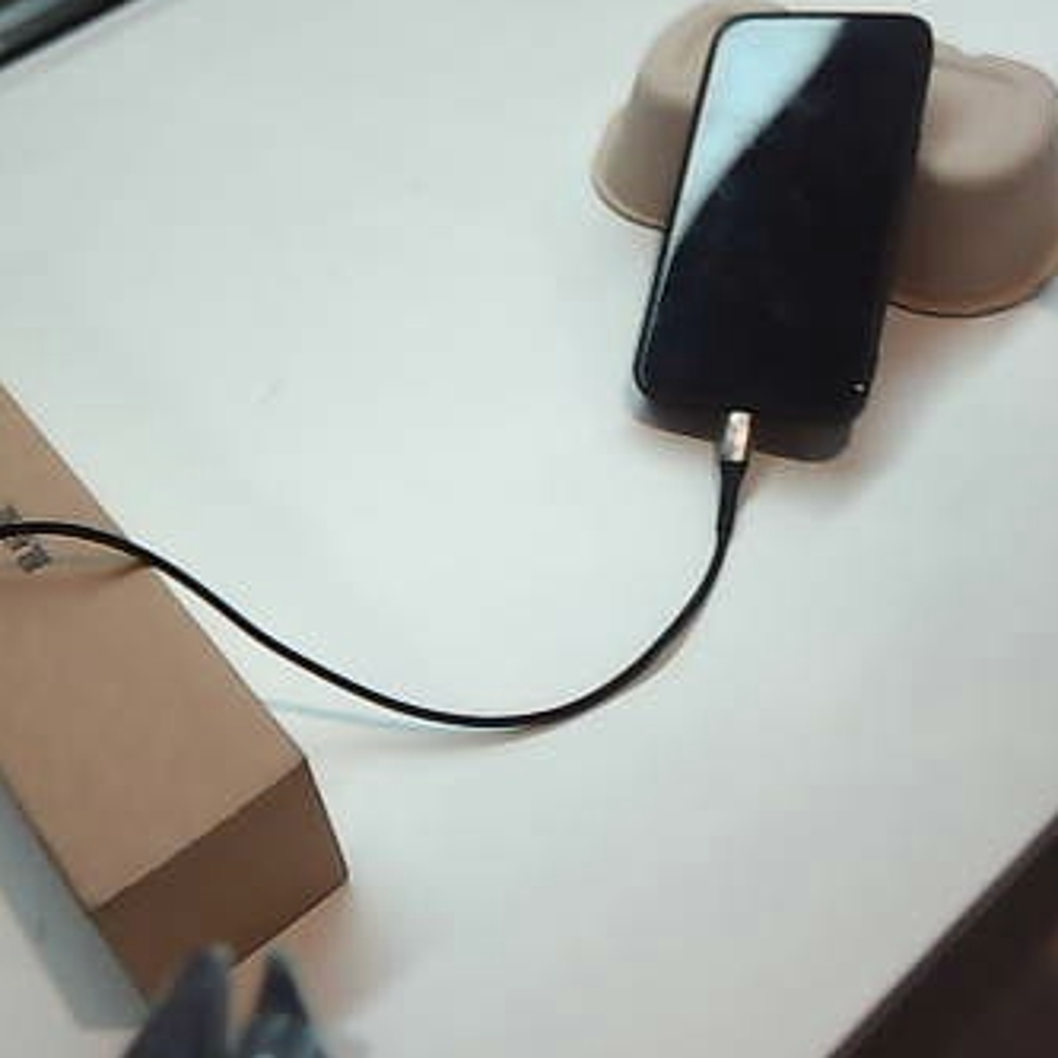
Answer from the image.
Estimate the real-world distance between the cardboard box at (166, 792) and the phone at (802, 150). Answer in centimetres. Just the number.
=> 32.6
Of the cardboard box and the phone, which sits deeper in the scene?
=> phone
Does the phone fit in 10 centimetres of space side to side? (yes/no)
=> yes
